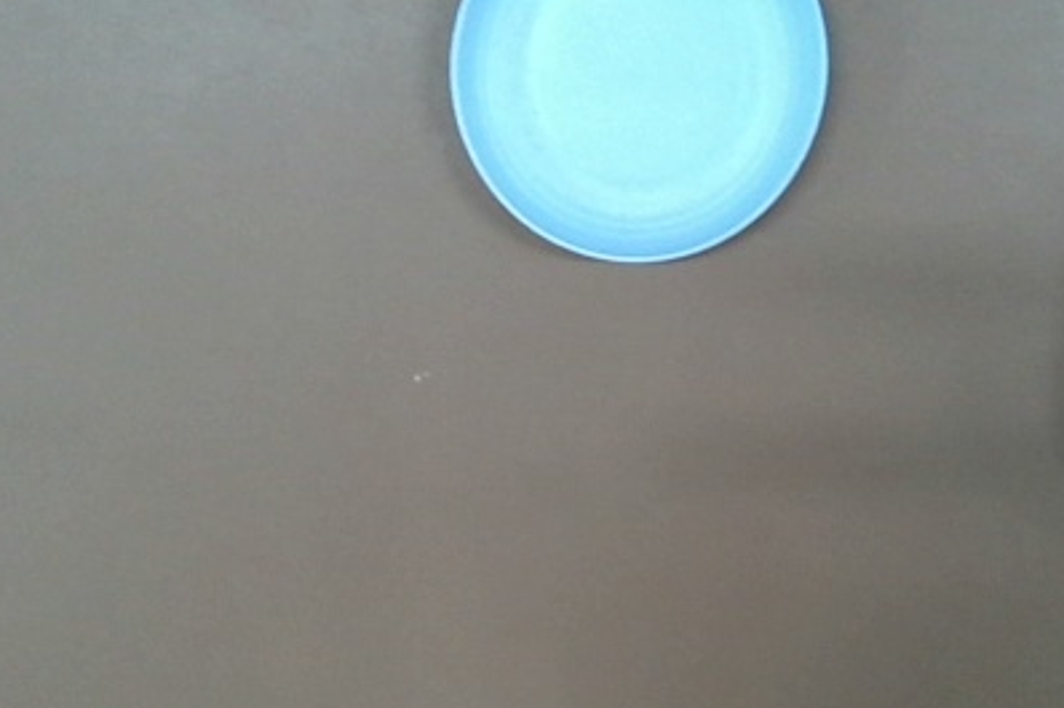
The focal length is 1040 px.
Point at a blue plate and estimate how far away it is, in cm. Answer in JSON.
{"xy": [637, 46], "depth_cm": 56.2}
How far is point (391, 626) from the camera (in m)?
0.665
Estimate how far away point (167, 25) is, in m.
0.566
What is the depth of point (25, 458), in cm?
63.6
